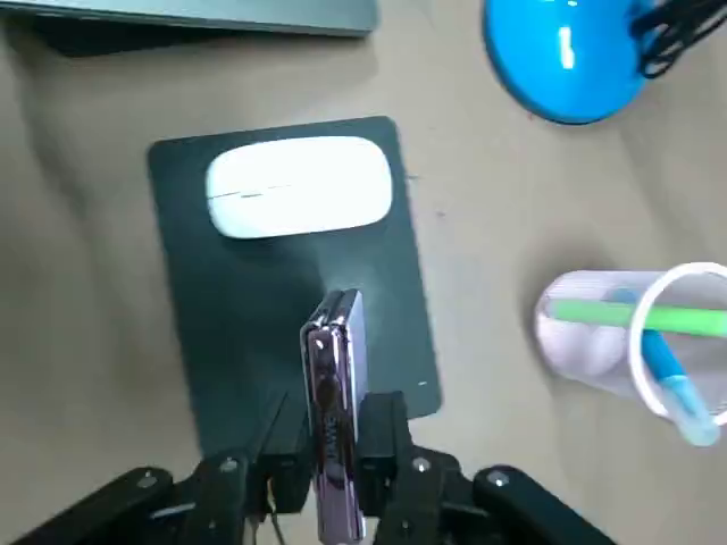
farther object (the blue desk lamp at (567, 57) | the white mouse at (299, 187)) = The blue desk lamp
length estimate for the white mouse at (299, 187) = 4.5 inches
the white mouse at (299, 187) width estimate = 2.2 inches
